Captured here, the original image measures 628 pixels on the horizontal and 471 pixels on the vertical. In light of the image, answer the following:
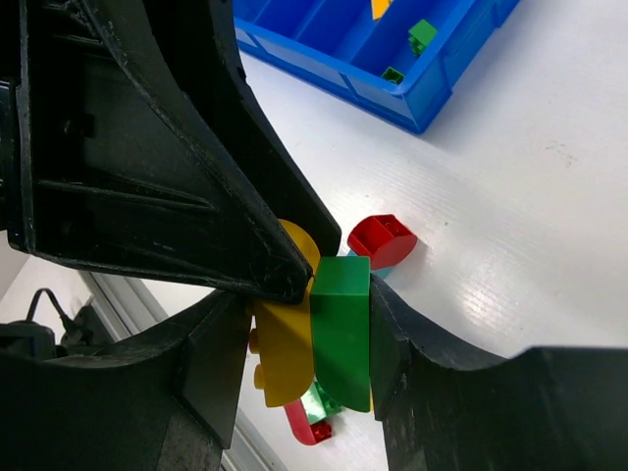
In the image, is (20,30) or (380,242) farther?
(380,242)

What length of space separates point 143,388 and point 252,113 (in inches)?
4.37

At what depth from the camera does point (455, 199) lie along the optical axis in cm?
36.3

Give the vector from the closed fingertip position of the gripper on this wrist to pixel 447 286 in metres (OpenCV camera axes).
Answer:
(0.118, 0.029, 0.196)

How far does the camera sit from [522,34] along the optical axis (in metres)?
0.377

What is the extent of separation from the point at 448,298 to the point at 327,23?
13.20 inches

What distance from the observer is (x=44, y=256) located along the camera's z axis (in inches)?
4.37

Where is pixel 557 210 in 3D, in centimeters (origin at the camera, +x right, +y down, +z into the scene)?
(19.8, -1.9, 32.2)

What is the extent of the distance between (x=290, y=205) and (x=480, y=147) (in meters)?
0.280

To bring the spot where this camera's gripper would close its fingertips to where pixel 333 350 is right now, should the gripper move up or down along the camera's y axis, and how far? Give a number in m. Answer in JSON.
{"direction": "down", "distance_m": 0.021}

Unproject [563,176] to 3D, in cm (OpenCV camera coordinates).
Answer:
(20.7, -4.8, 32.7)

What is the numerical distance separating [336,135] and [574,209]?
250 mm

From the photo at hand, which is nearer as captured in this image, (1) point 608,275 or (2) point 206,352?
(2) point 206,352

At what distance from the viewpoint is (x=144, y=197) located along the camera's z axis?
11.1cm

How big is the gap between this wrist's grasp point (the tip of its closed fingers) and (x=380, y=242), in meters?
0.185

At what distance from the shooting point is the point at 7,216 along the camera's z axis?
11.0 centimetres

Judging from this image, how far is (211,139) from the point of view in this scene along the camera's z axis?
10.9cm

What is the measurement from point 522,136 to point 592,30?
0.115 metres

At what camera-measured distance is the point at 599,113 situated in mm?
327

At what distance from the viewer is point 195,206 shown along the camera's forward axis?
11.1cm

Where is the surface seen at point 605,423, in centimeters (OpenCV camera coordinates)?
(2.2, 1.5, 3.0)

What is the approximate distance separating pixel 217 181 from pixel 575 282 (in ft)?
1.001

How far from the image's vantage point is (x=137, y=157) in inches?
4.40

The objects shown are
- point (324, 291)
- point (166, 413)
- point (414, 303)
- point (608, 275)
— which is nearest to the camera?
point (166, 413)

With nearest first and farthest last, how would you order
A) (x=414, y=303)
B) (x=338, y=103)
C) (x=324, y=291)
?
(x=324, y=291) < (x=414, y=303) < (x=338, y=103)

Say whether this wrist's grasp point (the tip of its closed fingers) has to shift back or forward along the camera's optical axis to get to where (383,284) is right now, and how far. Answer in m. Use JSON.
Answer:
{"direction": "back", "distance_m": 0.020}
